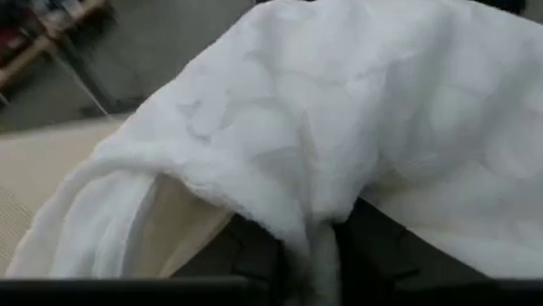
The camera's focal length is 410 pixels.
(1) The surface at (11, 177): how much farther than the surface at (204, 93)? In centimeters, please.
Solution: 39.1
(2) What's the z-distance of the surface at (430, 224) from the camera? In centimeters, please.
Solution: 9.9
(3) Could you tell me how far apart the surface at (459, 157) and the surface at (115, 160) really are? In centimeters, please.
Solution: 8.3
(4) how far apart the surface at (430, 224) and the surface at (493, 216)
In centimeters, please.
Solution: 1.5
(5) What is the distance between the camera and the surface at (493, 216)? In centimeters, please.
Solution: 9.8
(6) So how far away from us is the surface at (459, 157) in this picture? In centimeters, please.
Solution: 10.1
